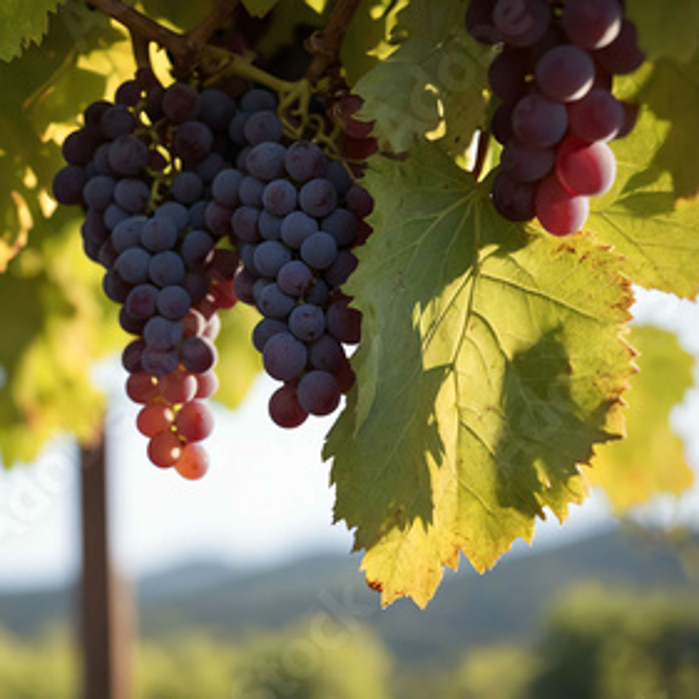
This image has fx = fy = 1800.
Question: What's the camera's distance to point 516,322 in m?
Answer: 0.661

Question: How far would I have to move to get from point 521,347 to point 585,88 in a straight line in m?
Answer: 0.108

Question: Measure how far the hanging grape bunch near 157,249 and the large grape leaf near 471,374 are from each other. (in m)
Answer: 0.135

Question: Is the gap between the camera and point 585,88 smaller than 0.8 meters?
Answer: yes

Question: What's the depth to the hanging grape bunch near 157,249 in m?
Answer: 0.713

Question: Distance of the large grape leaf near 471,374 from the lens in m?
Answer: 0.661

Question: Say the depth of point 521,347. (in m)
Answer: 0.660

